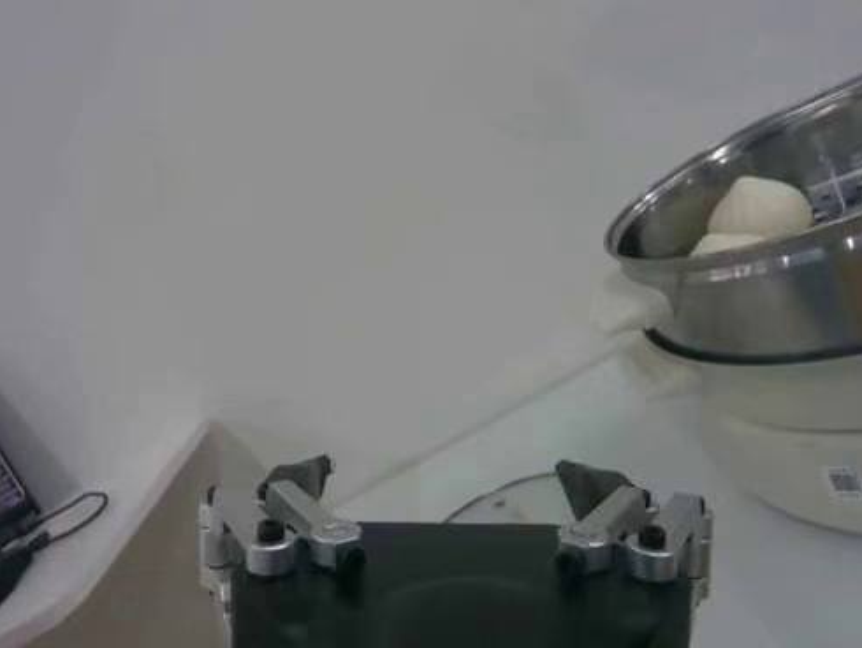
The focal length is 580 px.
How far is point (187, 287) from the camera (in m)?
0.725
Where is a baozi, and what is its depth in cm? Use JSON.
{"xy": [755, 203], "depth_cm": 45.4}
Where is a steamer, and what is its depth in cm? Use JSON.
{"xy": [808, 265], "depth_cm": 29.4}
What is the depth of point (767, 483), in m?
0.406
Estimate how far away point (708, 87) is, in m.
0.664
